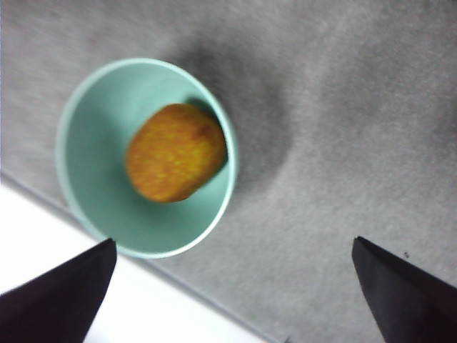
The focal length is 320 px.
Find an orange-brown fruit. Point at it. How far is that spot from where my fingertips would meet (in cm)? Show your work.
Where the fingertips would meet: at (236, 248), depth ≈ 12.3 cm
Orange-brown fruit: at (176, 153), depth ≈ 19.6 cm
Forward = object depth - fingertip depth = 19.6 - 12.3 = 7.3 cm
Right of the fingertips ≈ -3.6 cm
Down from the fingertips ≈ -4.0 cm
Distance = √(forward² + right² + down²) = √(7.3² + (-3.6)² + (-4.0)²) = 9.1 cm
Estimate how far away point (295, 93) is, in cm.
21.3
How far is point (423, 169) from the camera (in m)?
0.20
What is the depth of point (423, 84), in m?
0.19
